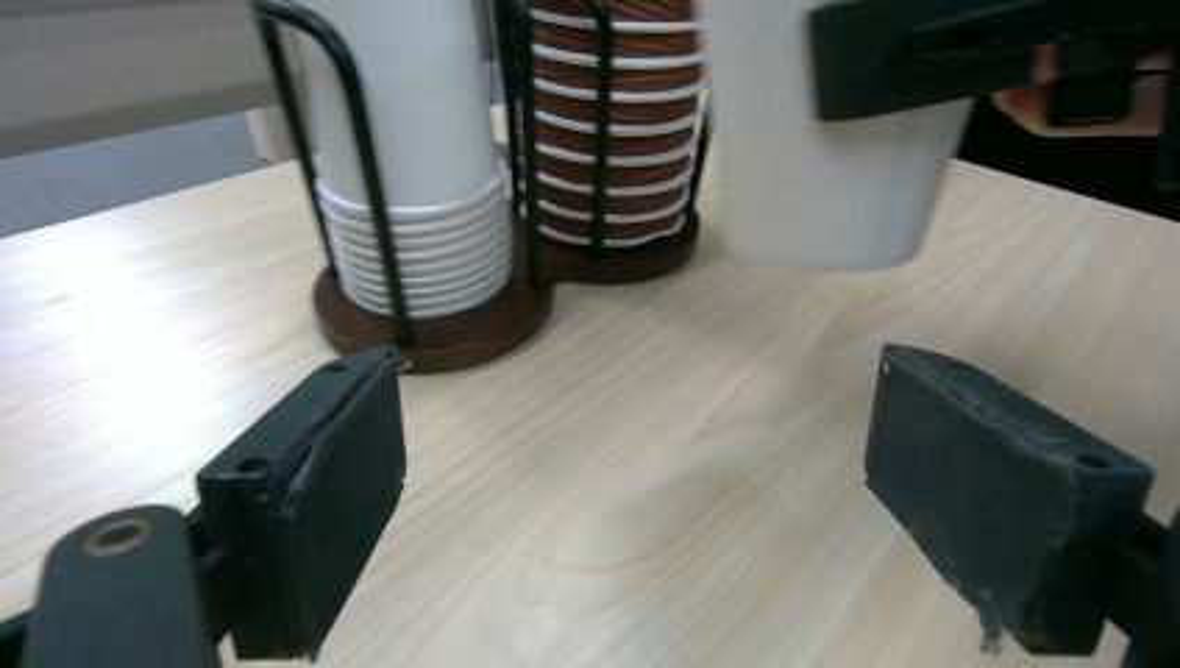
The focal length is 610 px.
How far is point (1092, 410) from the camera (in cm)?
23.7
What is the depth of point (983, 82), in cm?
11.8
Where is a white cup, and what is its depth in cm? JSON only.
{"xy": [830, 185], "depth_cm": 14.4}
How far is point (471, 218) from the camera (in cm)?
23.4
